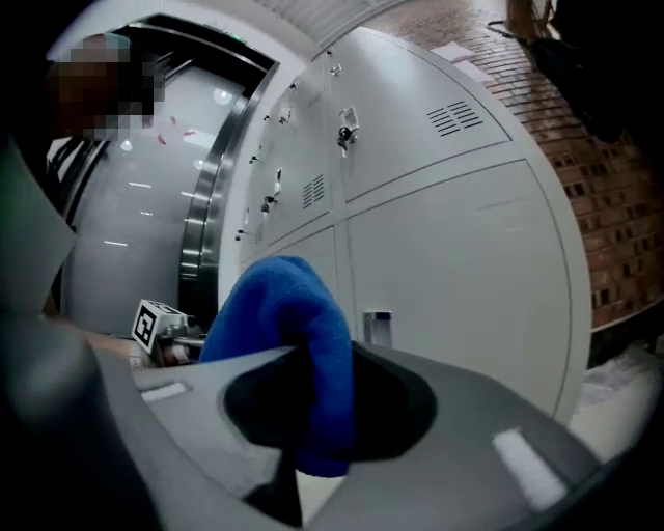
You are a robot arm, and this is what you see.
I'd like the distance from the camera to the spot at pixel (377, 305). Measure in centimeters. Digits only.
20.8
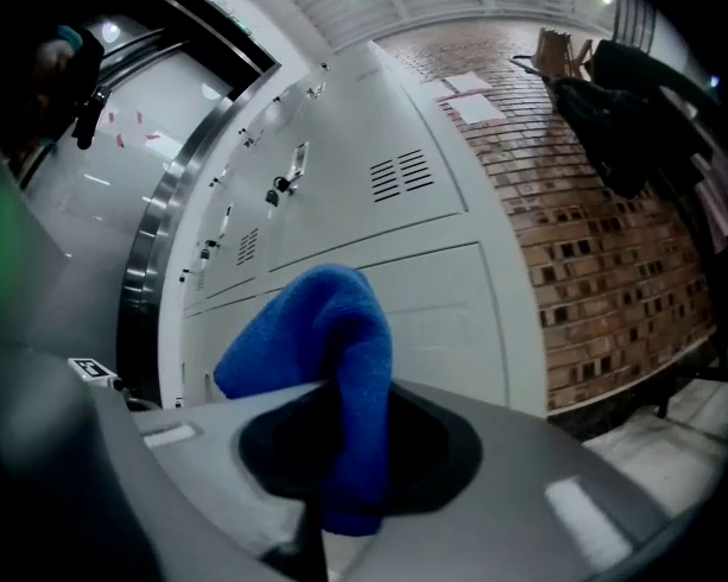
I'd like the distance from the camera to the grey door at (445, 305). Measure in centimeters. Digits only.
13.2
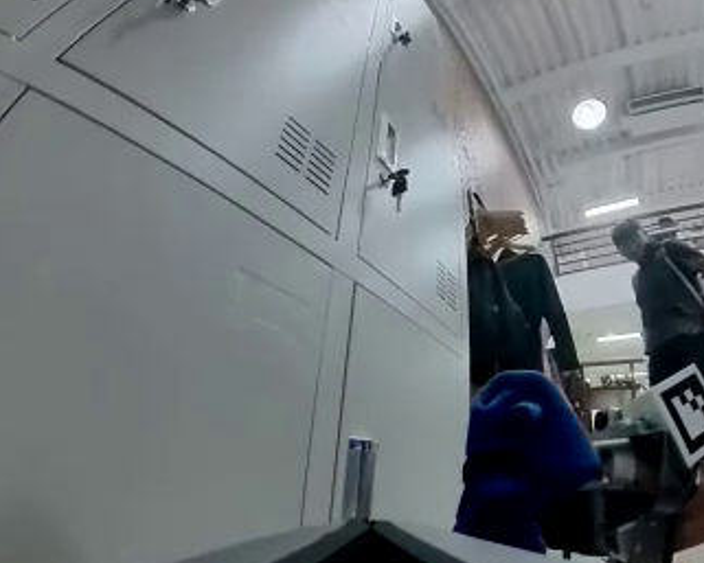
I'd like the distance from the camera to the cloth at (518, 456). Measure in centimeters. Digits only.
16.9
